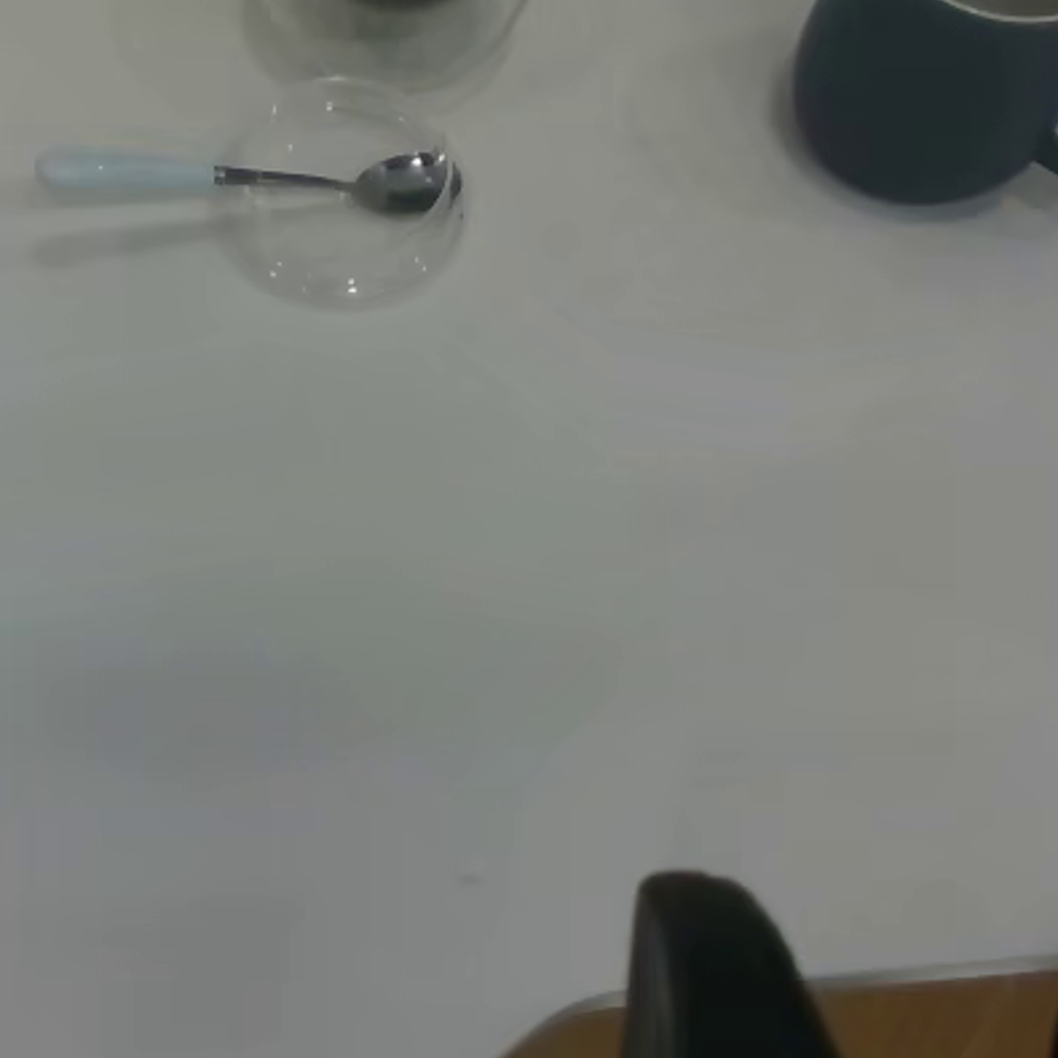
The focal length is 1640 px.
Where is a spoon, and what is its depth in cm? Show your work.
Location: (405, 186)
Edges: (38, 178), (445, 185)
Size in the image = sqrt((445 - 38)^2 + (185 - 178)^2) = 407 px
Real size ≈ 14.3 cm
Distance from the camera = focal length * real size / size in the image = 1640 * 14.3 / 407 = 57.6 cm
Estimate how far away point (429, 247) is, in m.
0.570
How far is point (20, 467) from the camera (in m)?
0.533
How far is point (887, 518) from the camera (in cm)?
53.3
